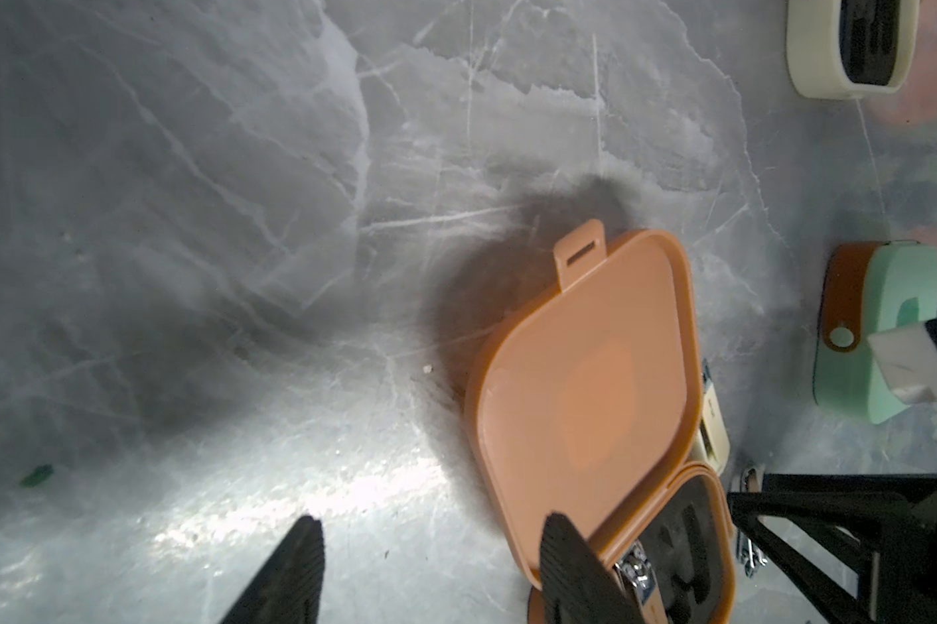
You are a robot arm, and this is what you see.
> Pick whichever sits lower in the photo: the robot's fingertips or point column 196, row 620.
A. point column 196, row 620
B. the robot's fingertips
A
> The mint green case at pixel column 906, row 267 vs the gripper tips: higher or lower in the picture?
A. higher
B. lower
A
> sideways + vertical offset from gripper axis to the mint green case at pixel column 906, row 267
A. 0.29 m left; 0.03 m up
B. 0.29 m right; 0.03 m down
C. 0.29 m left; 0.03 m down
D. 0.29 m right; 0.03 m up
B
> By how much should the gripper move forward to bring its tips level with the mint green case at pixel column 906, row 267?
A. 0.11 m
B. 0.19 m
B
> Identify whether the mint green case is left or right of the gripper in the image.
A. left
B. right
B
